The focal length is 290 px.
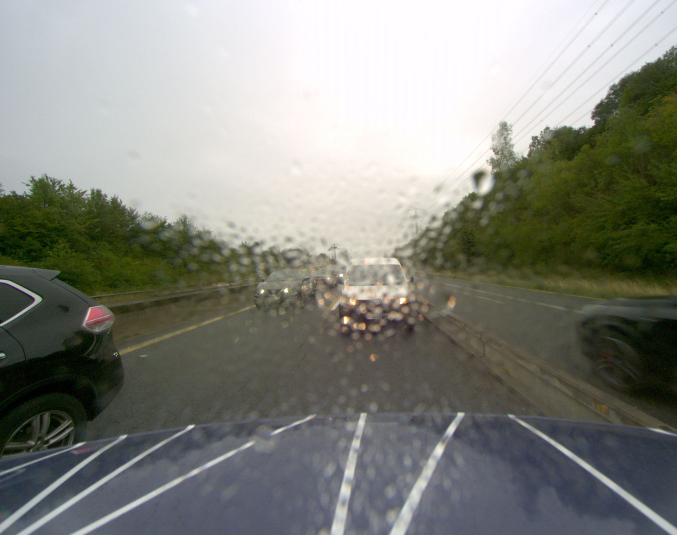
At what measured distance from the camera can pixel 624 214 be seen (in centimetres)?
1457

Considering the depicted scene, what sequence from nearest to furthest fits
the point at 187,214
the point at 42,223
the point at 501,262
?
the point at 501,262 → the point at 42,223 → the point at 187,214

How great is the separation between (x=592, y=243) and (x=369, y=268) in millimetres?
14218

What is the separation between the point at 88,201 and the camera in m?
42.0

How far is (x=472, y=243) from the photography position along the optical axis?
32.8 metres

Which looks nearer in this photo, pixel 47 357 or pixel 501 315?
pixel 47 357

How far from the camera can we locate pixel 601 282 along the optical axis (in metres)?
13.6

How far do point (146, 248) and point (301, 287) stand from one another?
47.0 metres

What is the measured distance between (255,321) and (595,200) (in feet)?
65.5

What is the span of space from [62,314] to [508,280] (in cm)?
2310

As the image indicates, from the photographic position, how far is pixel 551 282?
631 inches

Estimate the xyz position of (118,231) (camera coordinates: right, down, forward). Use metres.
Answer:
(-28.80, -4.69, 41.16)

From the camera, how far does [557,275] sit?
17.4 metres

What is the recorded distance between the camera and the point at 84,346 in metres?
2.71

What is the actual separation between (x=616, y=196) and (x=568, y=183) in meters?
6.71

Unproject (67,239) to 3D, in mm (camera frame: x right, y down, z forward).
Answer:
(-28797, -2973, 33851)

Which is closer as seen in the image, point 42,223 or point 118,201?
point 42,223

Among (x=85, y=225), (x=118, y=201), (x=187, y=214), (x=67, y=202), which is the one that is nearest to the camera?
(x=85, y=225)

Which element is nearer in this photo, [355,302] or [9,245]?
[355,302]

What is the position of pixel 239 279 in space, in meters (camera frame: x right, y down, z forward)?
(-19.57, 2.40, 60.46)

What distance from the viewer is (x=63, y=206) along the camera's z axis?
1469 inches

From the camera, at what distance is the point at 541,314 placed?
27.0 feet

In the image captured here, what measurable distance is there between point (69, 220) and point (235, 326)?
1426 inches
